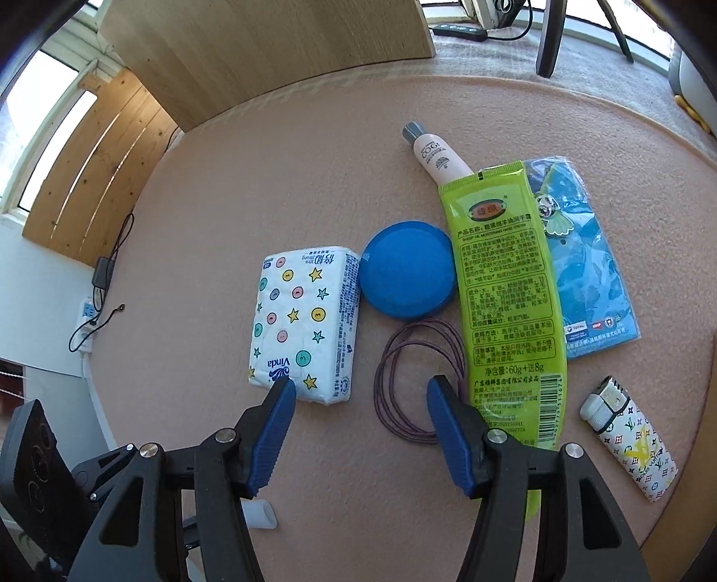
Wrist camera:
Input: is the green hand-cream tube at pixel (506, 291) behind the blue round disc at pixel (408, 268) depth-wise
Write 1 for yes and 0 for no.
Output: 0
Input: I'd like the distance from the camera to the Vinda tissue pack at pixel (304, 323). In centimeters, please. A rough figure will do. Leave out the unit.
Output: 12
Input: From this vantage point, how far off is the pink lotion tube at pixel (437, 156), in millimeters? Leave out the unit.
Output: 129
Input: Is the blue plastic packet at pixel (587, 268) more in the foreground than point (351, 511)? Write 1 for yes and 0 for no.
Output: 1
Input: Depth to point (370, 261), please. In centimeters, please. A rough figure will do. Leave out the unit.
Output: 14
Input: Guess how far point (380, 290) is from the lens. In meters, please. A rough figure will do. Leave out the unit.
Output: 0.13
